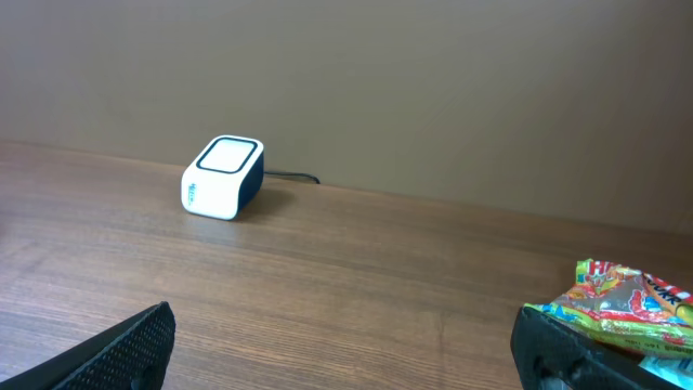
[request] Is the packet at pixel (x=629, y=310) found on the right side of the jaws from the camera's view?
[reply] Yep
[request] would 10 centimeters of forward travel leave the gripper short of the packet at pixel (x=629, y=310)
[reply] Yep
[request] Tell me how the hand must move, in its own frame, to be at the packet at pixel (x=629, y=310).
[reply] Right by 26.0 centimeters, then down by 15.7 centimeters, then forward by 17.4 centimeters
